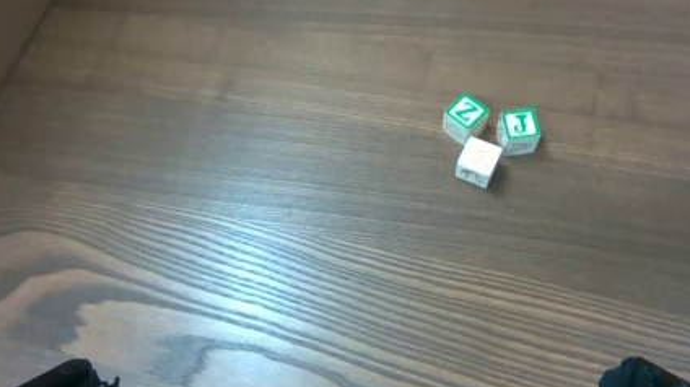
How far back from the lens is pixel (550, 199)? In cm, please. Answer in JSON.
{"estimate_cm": 45.8}
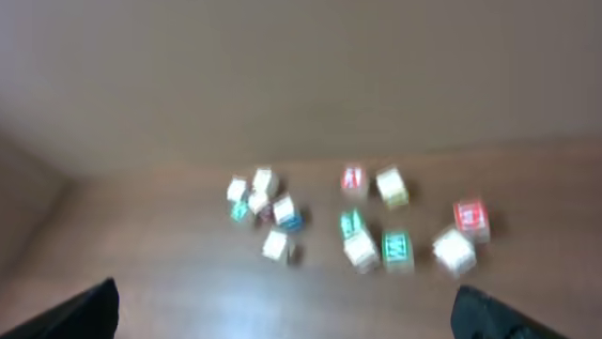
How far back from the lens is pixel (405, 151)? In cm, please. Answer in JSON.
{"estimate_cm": 51.2}
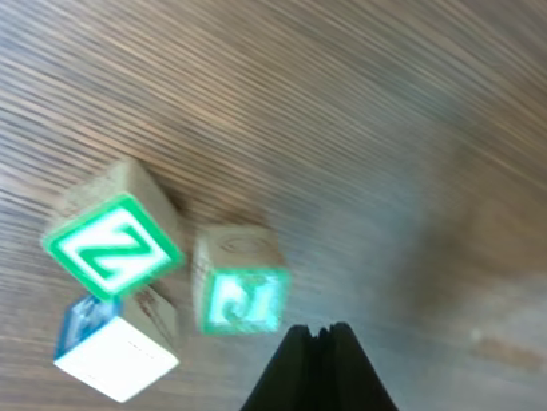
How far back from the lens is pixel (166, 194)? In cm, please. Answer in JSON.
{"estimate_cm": 16.9}
